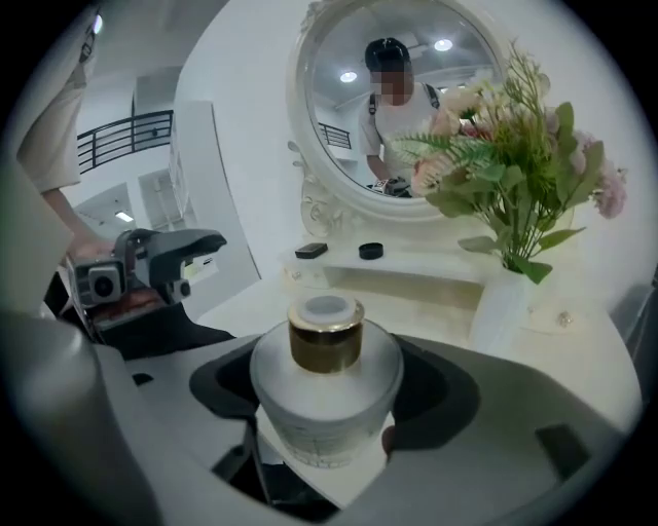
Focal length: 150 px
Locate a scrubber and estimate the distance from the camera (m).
I don't see a scrubber.

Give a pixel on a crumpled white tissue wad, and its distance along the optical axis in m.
I can't answer that: there isn't a crumpled white tissue wad in the photo.

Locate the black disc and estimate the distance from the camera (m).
(x=371, y=249), 0.287 metres

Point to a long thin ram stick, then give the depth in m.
I'd need a view that shows the long thin ram stick, and this one doesn't.

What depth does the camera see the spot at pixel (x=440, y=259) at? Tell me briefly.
0.224 metres or so.

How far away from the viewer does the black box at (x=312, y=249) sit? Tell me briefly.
Approximately 0.370 metres.

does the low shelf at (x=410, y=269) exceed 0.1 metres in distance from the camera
yes

